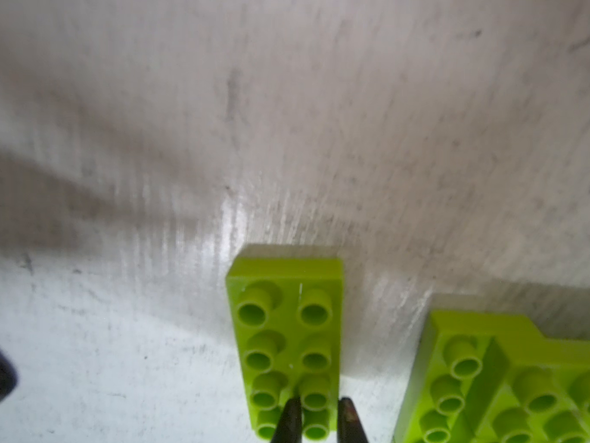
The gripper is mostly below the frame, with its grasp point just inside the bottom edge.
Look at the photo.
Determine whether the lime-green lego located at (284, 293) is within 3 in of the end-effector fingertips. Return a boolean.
true
